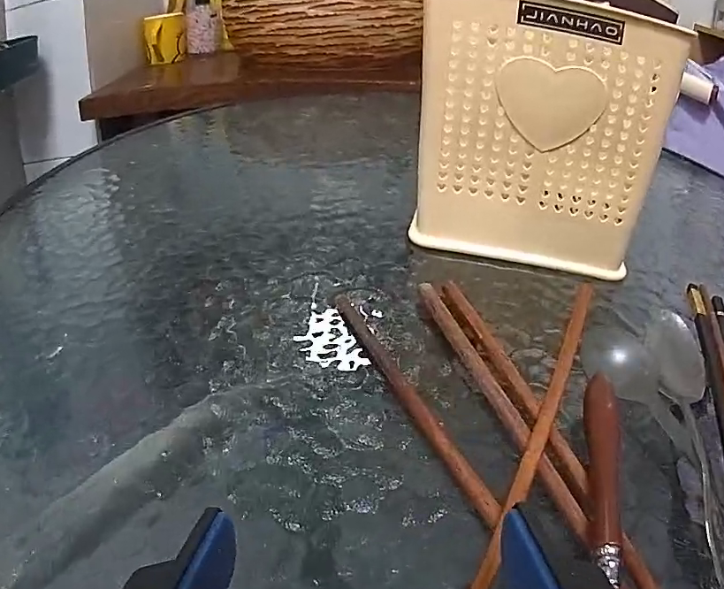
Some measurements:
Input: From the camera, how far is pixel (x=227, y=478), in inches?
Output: Approximately 6.9 in
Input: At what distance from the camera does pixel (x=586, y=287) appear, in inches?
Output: Approximately 10.5 in
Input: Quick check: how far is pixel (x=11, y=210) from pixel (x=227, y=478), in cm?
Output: Approximately 34.2 cm
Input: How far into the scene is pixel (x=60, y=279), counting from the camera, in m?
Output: Approximately 0.286 m
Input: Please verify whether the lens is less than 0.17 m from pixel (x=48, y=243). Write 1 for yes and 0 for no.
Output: 0
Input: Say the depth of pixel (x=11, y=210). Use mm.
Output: Approximately 377 mm
